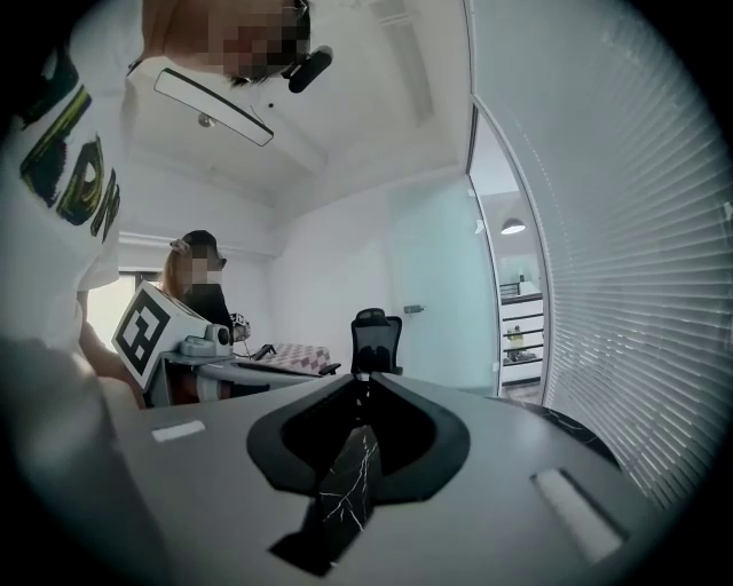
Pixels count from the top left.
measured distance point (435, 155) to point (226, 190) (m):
3.019
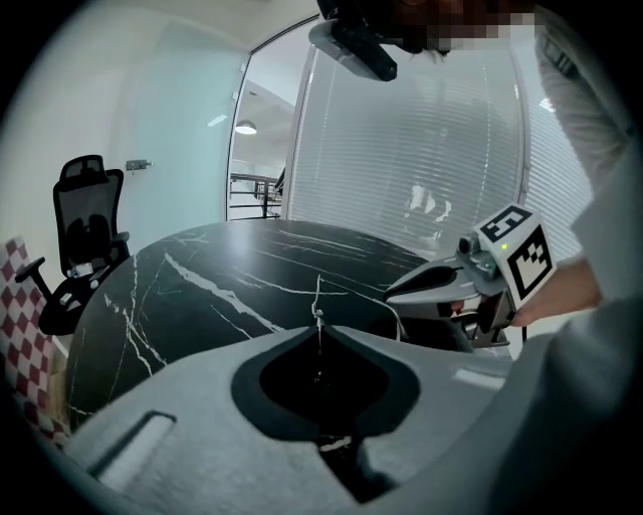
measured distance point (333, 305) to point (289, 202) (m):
0.794
